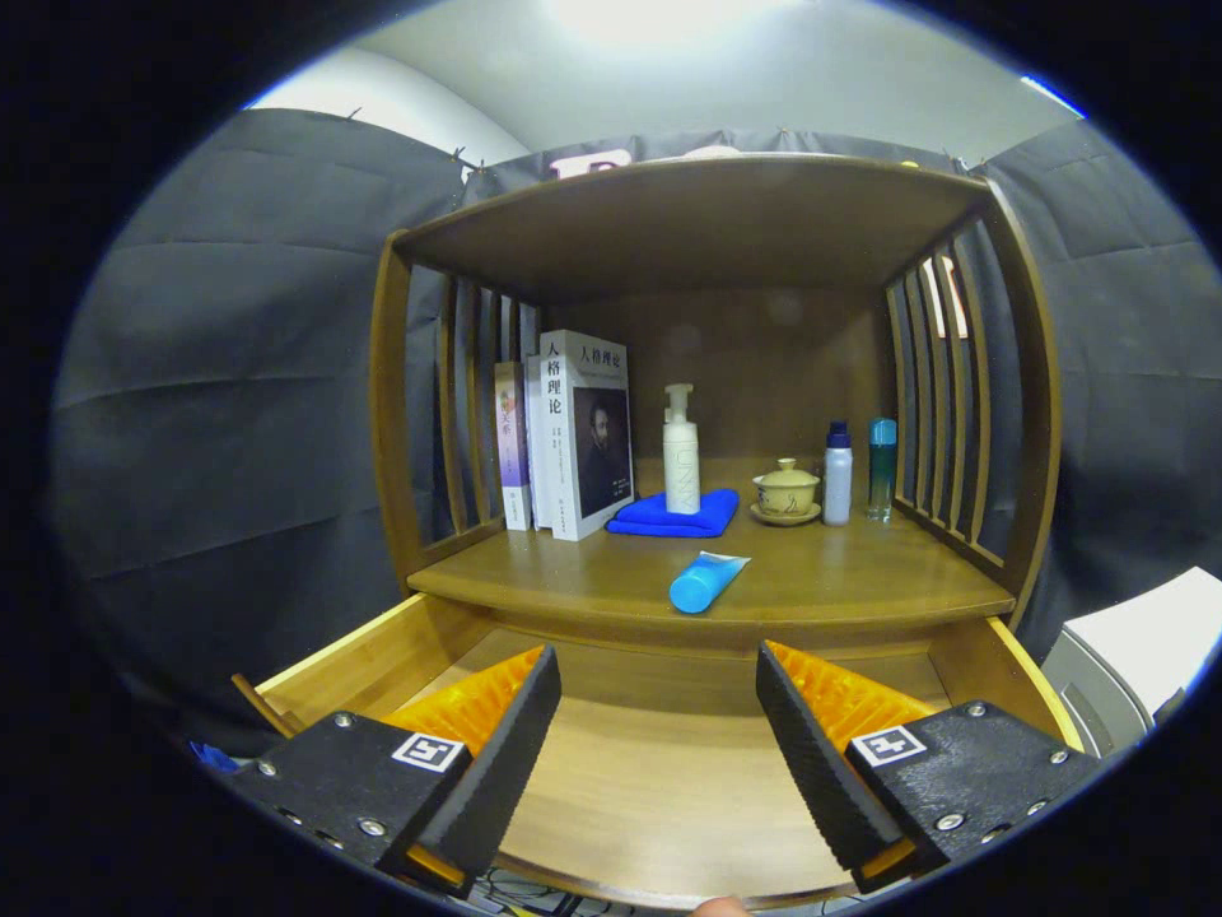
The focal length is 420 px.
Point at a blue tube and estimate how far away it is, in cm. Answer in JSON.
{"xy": [699, 583], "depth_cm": 27.7}
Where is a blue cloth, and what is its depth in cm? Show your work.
Location: (643, 517)
Opposite edges: (608, 521), (735, 511)
Apparent size = √((735 - 608)² + (521 - 511)²) = 127 px
Real size ≈ 15.5 cm
Depth = focal length · real size / apparent size = 420 · 15.5 / 127 = 51.3 cm
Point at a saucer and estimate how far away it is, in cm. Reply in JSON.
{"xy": [773, 520], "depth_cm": 47.2}
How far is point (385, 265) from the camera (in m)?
0.281
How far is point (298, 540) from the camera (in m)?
0.634
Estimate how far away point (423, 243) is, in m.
0.299
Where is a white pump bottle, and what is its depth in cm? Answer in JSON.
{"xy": [682, 488], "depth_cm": 51.2}
